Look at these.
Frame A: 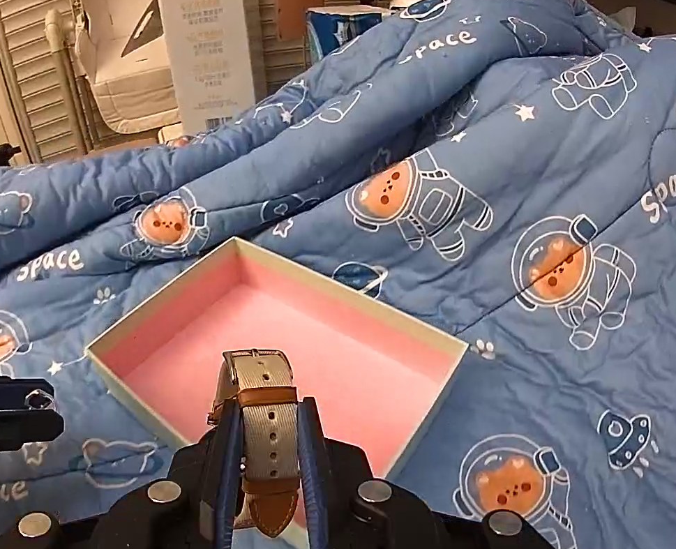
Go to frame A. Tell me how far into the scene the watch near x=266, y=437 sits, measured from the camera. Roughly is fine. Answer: 11 centimeters
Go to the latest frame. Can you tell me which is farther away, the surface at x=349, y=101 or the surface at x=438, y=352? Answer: the surface at x=349, y=101
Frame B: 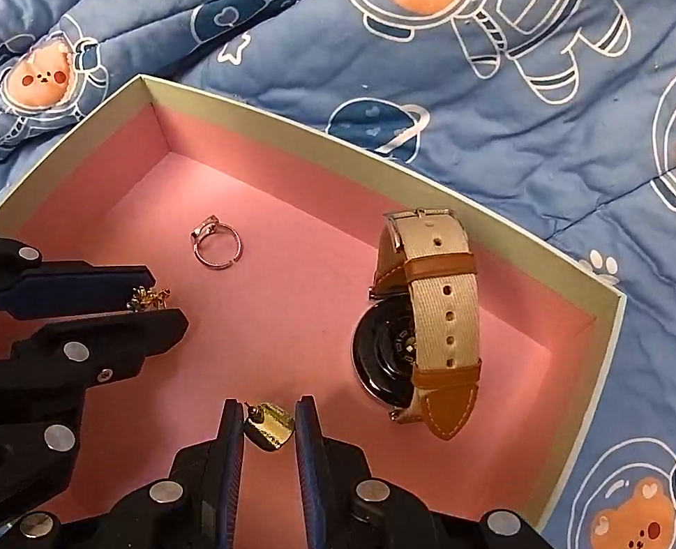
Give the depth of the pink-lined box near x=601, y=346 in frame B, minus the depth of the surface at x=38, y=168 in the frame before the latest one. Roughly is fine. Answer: -23 centimeters
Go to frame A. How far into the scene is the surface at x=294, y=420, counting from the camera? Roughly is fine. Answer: 12 centimeters
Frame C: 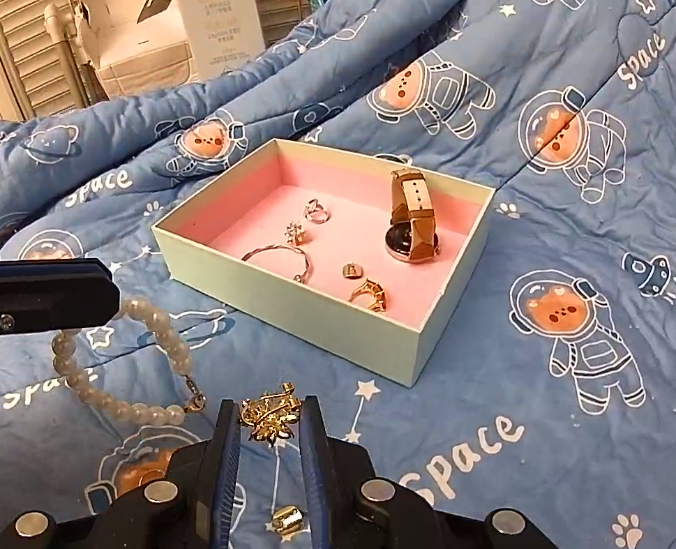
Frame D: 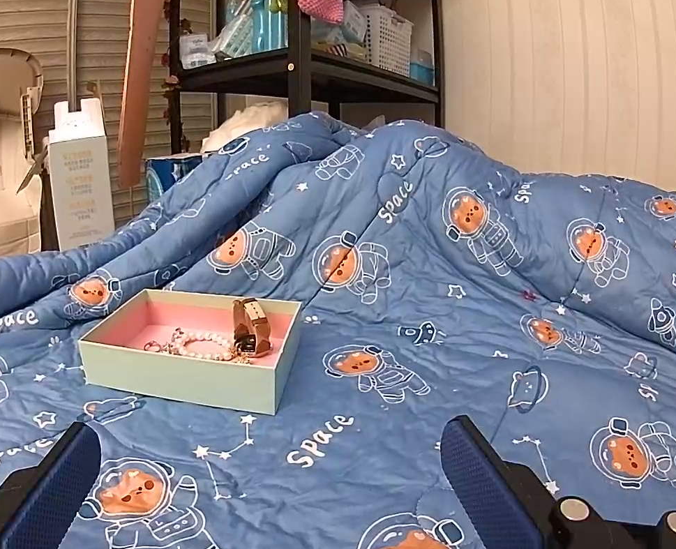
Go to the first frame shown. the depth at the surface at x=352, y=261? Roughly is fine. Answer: 36 centimeters
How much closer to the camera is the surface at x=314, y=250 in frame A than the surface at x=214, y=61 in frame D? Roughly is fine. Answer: 67 centimeters
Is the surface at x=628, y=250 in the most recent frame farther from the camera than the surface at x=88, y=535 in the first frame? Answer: yes
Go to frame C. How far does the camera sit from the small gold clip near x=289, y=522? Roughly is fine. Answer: 18 centimeters
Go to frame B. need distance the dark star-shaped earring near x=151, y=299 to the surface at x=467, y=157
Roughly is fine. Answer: 14 centimeters
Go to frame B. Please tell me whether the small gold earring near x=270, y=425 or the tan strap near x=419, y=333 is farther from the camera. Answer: the small gold earring
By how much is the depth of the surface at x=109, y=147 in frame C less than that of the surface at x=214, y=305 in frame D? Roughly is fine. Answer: 12 centimeters
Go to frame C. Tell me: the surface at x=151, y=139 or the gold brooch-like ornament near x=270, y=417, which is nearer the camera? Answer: the gold brooch-like ornament near x=270, y=417
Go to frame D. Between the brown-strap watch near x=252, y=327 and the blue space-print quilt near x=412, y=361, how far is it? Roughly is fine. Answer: 19 centimeters
